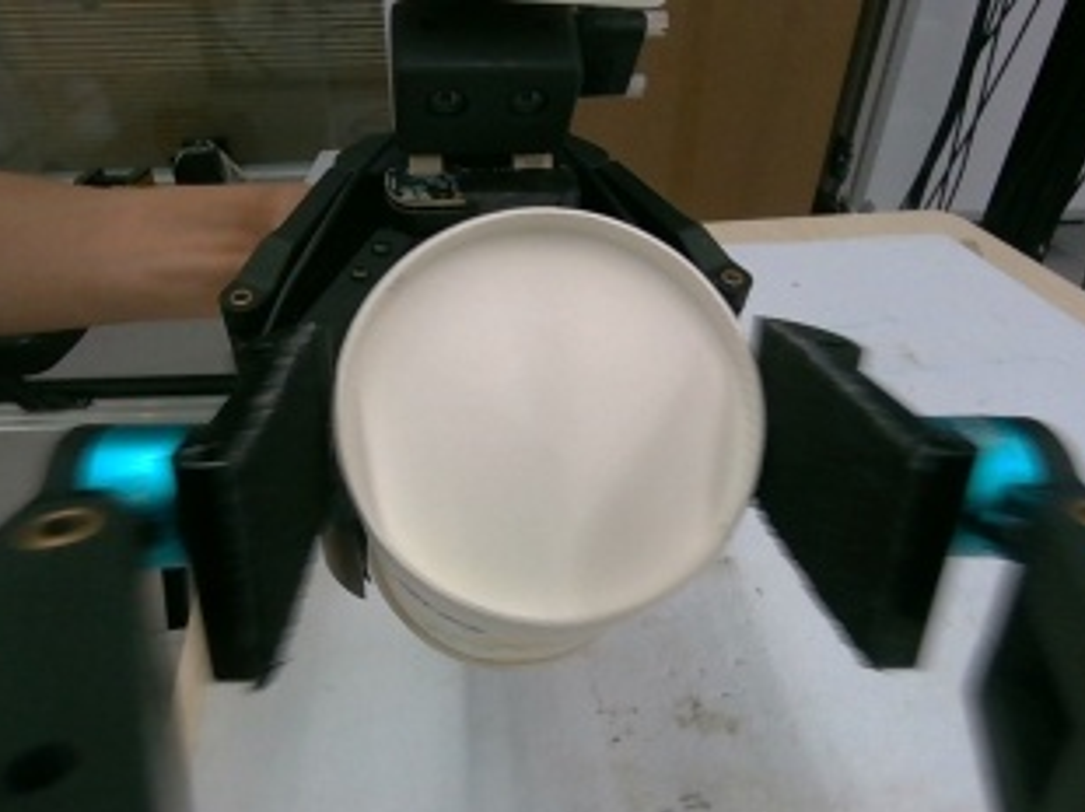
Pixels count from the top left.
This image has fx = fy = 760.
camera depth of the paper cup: 99 mm
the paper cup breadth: 55 mm
